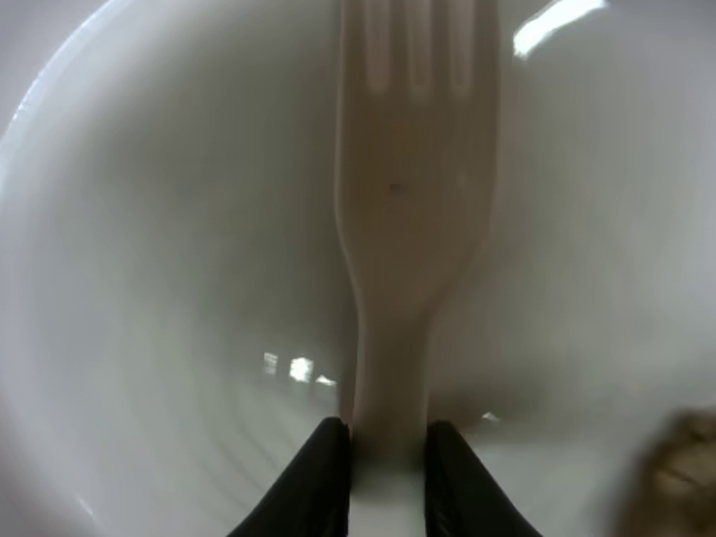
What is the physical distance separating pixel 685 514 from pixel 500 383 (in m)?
0.039

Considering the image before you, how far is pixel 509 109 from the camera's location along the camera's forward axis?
0.265ft

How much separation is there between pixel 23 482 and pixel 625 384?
13.0 cm

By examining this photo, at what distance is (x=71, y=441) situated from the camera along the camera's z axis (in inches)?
4.55

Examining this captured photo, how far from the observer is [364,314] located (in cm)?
9.2

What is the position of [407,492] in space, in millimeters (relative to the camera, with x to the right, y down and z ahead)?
(10, 43, 96)

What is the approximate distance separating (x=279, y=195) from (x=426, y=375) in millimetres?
43

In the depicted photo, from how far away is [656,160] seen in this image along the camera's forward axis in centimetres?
7.9

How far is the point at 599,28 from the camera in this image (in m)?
0.076

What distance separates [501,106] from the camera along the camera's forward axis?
8.1 cm

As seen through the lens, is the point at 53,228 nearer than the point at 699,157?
No

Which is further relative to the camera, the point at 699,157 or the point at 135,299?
the point at 135,299

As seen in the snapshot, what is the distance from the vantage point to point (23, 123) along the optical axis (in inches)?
3.51

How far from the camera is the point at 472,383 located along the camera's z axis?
0.095 m

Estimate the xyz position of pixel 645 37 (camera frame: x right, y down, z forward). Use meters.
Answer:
(0.045, -0.036, 0.075)

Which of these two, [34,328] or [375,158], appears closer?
[375,158]

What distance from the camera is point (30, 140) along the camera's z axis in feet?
0.298

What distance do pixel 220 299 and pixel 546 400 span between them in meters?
0.066

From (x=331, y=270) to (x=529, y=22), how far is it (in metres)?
0.052

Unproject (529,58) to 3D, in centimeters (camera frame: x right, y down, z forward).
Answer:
(2.7, -3.4, 7.8)

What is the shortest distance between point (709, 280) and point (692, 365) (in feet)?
0.055
